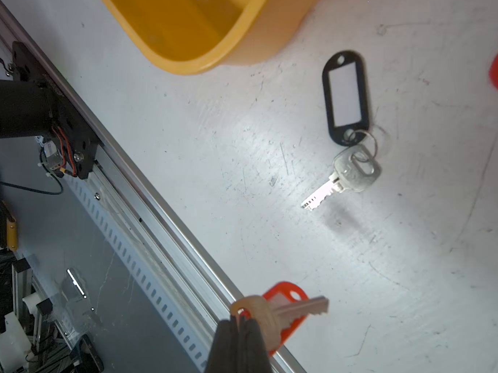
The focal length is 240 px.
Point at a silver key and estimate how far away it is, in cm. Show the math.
Location: (355, 167)
Opposite edges: (301, 206), (372, 157)
Apparent size = √((372 − 301)² + (206 − 157)²) = 86 px
Actual size ≈ 5.4 cm
Distance = focal length × actual size ÷ apparent size = 240 × 5.4 ÷ 86 = 15.1 cm
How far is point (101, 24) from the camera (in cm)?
24.2
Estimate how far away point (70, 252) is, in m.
0.433
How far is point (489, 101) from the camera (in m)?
0.111
